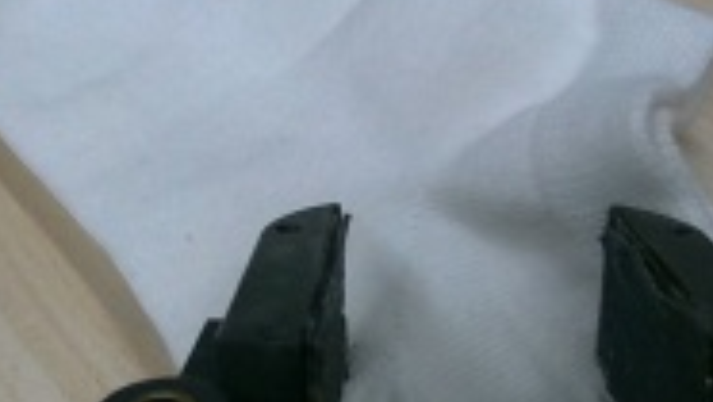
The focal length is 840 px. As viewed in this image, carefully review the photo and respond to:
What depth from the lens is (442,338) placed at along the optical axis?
0.10 meters

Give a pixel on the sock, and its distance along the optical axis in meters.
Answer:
(262, 51), 0.135 meters

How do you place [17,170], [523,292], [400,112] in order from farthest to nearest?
[17,170]
[400,112]
[523,292]

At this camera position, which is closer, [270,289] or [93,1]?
[270,289]

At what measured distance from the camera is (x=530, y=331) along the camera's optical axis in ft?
0.31

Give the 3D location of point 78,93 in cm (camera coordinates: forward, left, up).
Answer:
(13.7, 4.4, 1.7)

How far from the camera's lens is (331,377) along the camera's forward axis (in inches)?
3.10

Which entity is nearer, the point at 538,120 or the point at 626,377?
the point at 626,377

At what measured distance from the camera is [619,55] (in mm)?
108

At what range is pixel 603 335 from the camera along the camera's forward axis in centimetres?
8.8

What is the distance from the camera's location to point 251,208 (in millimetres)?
114

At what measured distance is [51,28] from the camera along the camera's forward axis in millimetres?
146

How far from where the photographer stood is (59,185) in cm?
12.9

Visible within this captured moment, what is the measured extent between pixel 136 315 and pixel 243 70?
4.2 centimetres

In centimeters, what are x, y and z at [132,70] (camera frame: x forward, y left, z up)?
(13.8, 3.6, 2.1)

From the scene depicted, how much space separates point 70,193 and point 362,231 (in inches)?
1.91

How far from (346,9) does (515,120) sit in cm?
4.2

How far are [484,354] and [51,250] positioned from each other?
0.240ft
